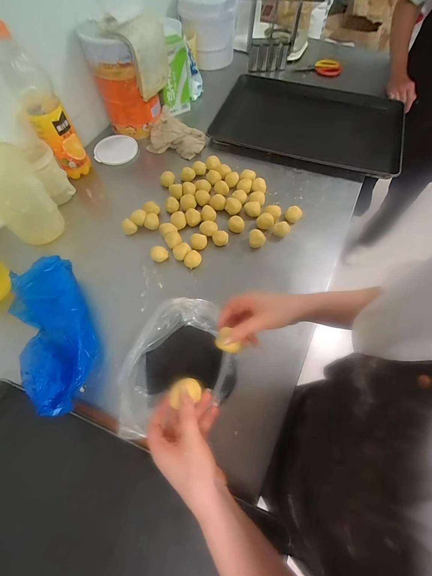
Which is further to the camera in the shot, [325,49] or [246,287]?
[325,49]

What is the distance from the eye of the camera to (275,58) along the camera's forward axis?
1.068 meters

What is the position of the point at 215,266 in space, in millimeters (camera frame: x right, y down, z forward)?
(0, -53, 686)

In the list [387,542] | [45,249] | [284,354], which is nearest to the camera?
[387,542]

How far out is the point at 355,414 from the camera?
0.284m

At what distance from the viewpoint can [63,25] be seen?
2.435 ft

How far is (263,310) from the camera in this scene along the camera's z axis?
16.32 inches

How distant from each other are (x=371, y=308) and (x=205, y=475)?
0.273 metres

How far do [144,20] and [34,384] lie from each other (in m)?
0.872

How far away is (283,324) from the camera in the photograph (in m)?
0.410

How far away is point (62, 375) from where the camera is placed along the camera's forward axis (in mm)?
476

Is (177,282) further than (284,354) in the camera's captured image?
Yes

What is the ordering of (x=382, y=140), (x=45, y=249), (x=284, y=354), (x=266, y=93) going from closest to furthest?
(x=284, y=354)
(x=45, y=249)
(x=266, y=93)
(x=382, y=140)

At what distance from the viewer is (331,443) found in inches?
12.40

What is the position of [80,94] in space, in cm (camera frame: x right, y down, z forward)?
(-42.3, -60.5, 87.7)

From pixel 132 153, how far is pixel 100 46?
0.250 metres

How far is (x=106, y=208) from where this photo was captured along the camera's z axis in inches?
35.94

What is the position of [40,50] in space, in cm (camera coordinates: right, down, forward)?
(-48.6, -65.7, 78.2)

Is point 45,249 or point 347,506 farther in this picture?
point 45,249

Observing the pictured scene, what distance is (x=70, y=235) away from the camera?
0.795 metres

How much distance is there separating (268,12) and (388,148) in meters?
0.770

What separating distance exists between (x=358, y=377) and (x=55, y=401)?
45.7 cm

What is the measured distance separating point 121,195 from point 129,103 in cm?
26.6
